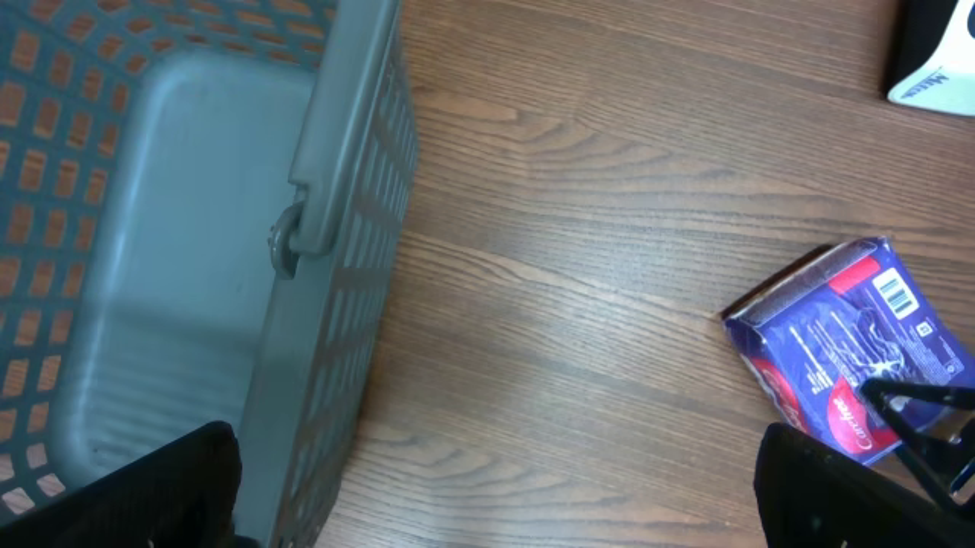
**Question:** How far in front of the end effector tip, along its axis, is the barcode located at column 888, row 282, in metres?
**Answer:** 0.222

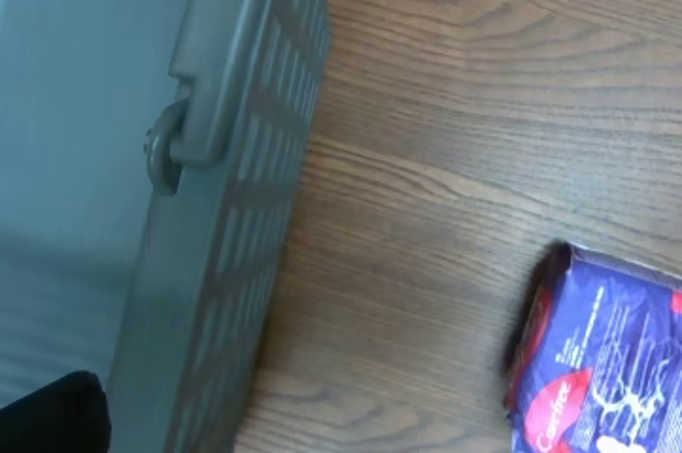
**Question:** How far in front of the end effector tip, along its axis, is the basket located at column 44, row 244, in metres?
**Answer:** 0.283

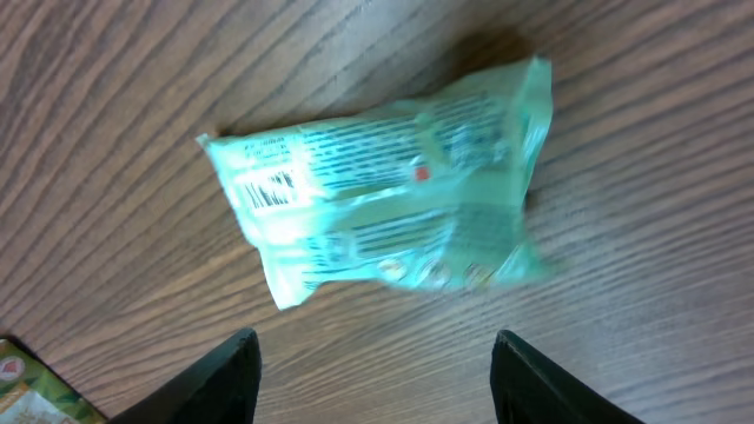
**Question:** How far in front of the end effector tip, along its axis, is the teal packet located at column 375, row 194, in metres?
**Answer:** 0.056

